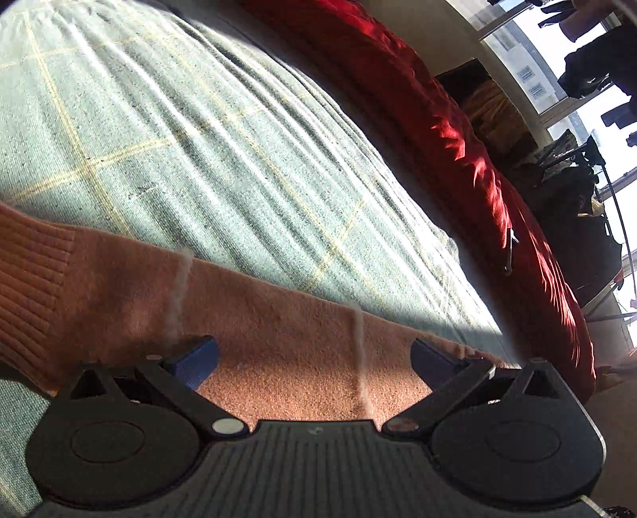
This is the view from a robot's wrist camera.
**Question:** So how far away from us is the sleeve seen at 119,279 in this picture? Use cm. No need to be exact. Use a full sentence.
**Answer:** From the viewpoint of this photo, the sleeve seen at 119,279 is 12 centimetres away.

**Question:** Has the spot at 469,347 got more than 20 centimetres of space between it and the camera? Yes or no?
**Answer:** yes

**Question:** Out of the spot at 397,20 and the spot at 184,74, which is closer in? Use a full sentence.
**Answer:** Between the spot at 184,74 and the spot at 397,20, the nearer to the camera turns out to be the spot at 184,74.

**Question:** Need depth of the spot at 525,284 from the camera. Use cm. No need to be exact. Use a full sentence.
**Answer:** The distance between the camera and the spot at 525,284 comes out to 57 centimetres.

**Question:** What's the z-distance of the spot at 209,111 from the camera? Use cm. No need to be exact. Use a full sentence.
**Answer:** From where the picture was taken, the spot at 209,111 is about 23 centimetres away.

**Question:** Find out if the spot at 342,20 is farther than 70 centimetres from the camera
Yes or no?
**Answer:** no

